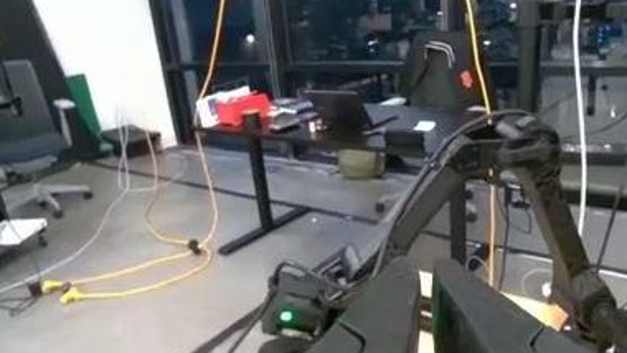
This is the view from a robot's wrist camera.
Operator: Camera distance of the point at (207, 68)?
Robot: 16.9ft
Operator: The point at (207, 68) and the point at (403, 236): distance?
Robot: 15.6ft
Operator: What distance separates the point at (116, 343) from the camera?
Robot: 8.1ft
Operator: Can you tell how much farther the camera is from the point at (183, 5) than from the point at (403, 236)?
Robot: 14.7ft
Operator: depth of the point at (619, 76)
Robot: 10.3ft
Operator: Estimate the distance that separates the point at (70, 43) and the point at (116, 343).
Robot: 11.3ft
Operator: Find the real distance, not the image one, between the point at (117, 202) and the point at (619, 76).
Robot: 11.9ft
